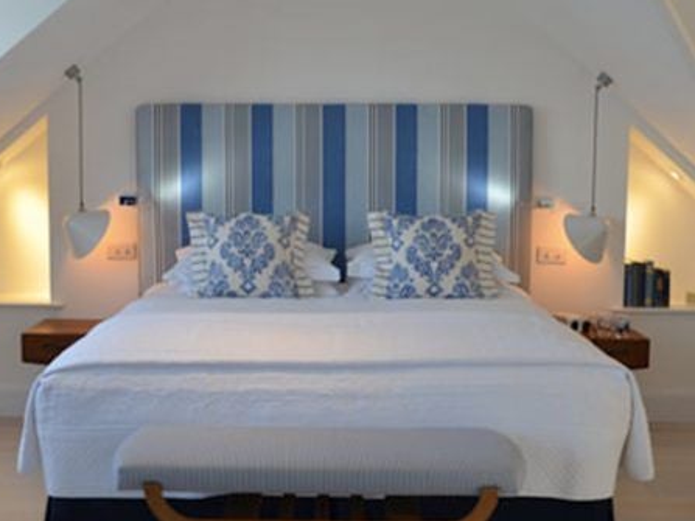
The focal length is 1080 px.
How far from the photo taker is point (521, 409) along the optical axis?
3134 millimetres

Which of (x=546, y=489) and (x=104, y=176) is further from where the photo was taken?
(x=104, y=176)

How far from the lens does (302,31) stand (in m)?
4.96

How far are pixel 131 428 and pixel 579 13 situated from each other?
7.93ft

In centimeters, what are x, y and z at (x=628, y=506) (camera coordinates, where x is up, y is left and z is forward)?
(-88, -101, 388)

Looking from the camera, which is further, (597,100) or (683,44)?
(597,100)

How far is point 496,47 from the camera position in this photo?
4.98 metres

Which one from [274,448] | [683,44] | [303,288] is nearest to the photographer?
[274,448]

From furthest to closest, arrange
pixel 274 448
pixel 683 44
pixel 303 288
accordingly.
1. pixel 303 288
2. pixel 683 44
3. pixel 274 448

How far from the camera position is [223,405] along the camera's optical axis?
3.13 m

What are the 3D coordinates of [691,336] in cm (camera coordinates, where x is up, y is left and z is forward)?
(-36, -160, 506)

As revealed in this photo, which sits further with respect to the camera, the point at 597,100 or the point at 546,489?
the point at 597,100

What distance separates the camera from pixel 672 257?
5473 millimetres

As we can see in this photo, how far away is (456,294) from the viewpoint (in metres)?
4.39

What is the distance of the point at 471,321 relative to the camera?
3.86 m

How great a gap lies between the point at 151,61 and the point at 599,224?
2154mm

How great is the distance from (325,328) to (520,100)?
6.00 feet

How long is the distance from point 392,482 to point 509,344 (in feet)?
2.96

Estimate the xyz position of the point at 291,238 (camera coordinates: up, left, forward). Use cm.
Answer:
(9, 24, 457)

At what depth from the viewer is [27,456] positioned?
3.18 m

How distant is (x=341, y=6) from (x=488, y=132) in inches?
35.0

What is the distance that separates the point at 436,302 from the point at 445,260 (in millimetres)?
226

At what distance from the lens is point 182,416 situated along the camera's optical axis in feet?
10.2
